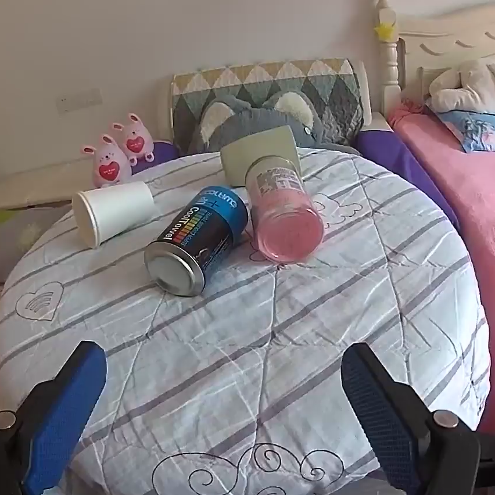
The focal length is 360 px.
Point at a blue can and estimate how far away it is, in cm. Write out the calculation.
Position in the image: (211, 224)
Edges: (175, 218), (219, 260)
Apparent size = √((219 - 175)² + (260 - 218)²) = 61 px
Real size ≈ 5.7 cm
Distance from the camera = focal length · real size / apparent size = 360 · 5.7 / 61 = 33.6 cm
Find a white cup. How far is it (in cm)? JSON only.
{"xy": [107, 211], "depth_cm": 41.5}
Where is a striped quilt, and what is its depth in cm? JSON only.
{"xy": [223, 420], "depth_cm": 22.5}
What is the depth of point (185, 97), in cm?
118.8
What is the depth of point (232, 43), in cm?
121.0
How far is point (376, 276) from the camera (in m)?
0.310
